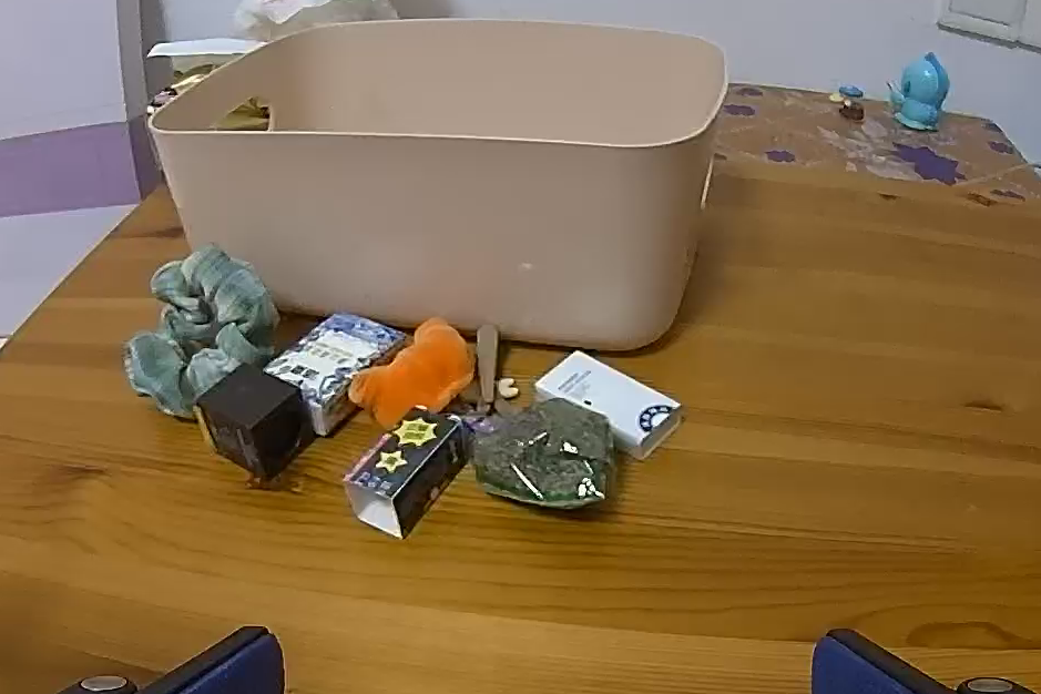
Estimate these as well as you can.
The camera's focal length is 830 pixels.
[request] Tell me whether the blue figurine seen at (918, 93) has to head closer to the camera or farther from the camera to reach the dark brown box seen at (255, 424).
[reply] closer
[request] Seen from the wrist camera, is moving the white box seen at (605, 402) toward the dark brown box seen at (255, 424) a move to the right or to the left?
[reply] left
[request] Measured from the beige plastic bin seen at (444, 186), is the star-printed box seen at (408, 472) up or down in the camera frame?
[reply] down
[request] For the beige plastic bin seen at (444, 186) to end up at the dark brown box seen at (255, 424), does it shift right or left?
[reply] left
[request] To put the beige plastic bin seen at (444, 186) at the green scrunchie seen at (197, 330), which way in the frame must it move? Answer with up or down.
[reply] down
[request] In terms of the image's left and right, which way does the green pouch seen at (549, 466) go to reach the blue-and-white patterned box seen at (333, 355)?
[reply] left
